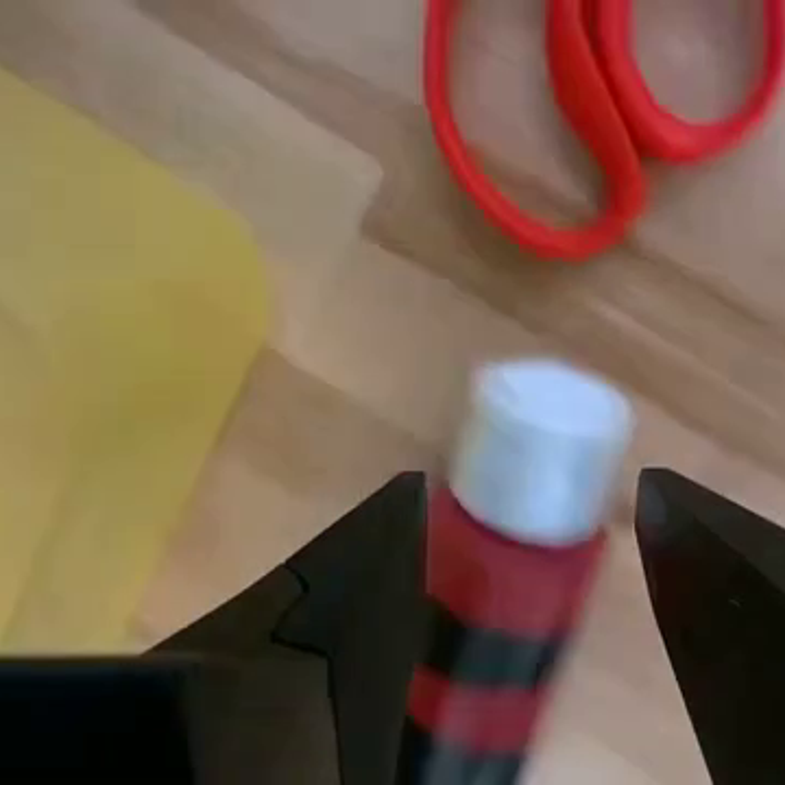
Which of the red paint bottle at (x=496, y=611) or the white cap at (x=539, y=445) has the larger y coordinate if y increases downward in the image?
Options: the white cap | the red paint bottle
the red paint bottle
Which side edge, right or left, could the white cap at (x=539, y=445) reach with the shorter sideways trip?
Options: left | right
right
